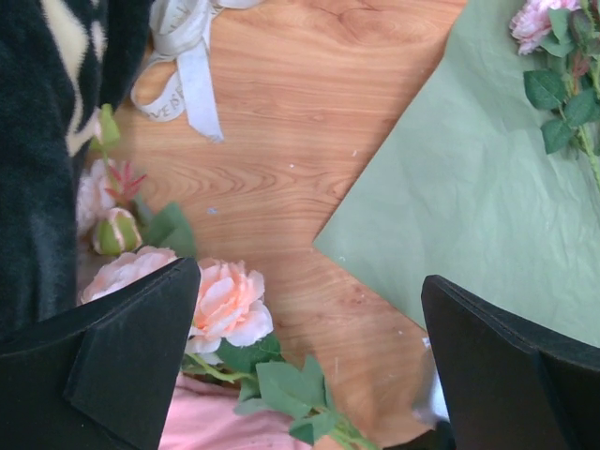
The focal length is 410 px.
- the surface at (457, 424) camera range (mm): 114
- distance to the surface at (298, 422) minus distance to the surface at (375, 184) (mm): -95
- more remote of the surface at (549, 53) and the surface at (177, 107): surface at (549, 53)
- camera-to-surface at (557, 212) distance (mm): 445
